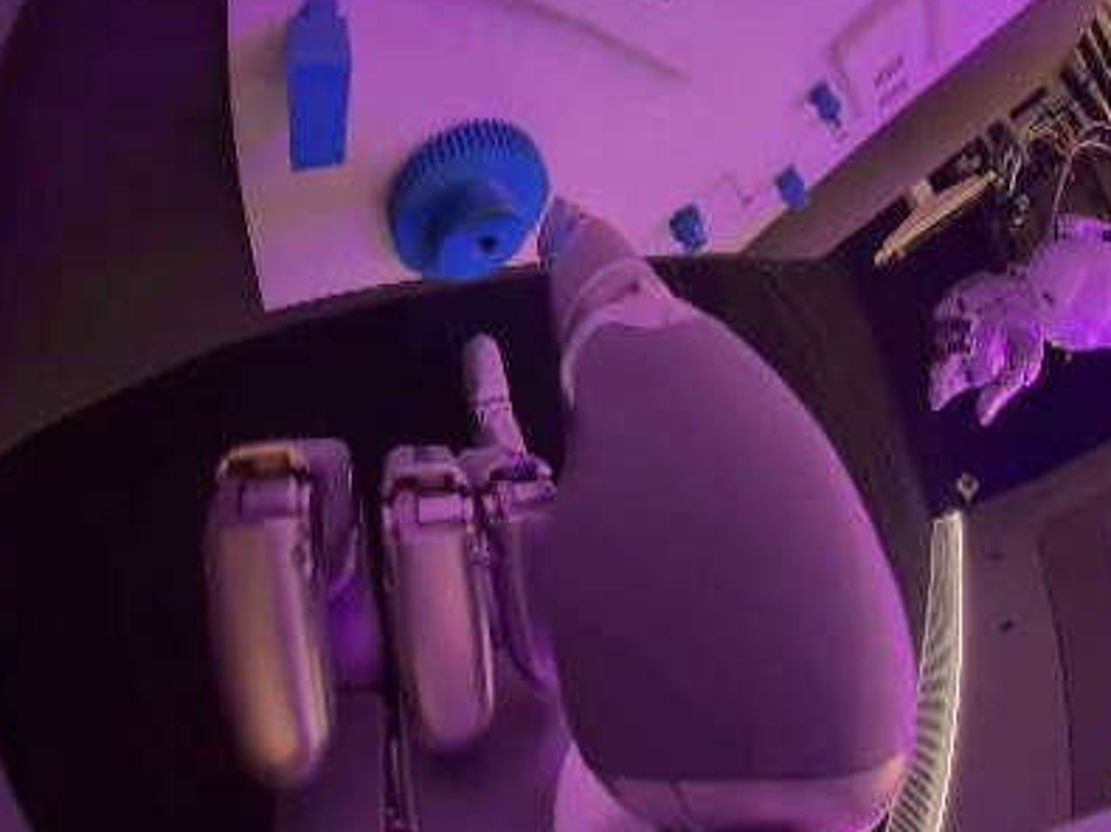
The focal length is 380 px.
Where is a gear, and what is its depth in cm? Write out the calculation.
Location: (468, 200)
Endpoints: (466, 125), (466, 279)
Size in pixels = 279 - 125 = 154 px
Physical size ~ 4.5 cm
Depth = focal length * physical size / size in pixels = 380 * 4.5 / 154 = 11.1 cm
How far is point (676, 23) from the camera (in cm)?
9.5
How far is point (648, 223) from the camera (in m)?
0.23
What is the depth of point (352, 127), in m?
0.08
